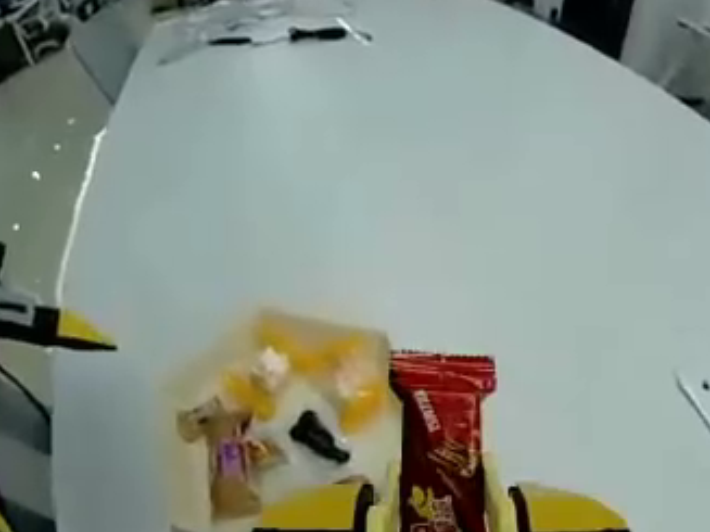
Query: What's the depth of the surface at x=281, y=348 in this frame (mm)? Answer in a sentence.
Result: The image puts the surface at x=281, y=348 at a depth of 386 mm.
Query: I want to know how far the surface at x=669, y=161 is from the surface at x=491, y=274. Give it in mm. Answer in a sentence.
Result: Taking depth into account, the surface at x=669, y=161 and the surface at x=491, y=274 are 447 mm apart.
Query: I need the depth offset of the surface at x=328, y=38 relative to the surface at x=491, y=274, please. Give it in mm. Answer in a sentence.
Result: Relative to the camera, the surface at x=328, y=38 is deeper than the surface at x=491, y=274 by 565 mm.
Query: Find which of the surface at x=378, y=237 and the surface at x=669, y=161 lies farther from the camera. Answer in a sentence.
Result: In this photo, of the surface at x=378, y=237 and the surface at x=669, y=161, the more distant one is the surface at x=669, y=161.
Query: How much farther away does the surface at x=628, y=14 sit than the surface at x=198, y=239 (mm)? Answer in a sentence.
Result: The additional distance from the camera to the surface at x=628, y=14, beyond the surface at x=198, y=239, is 1474 mm.
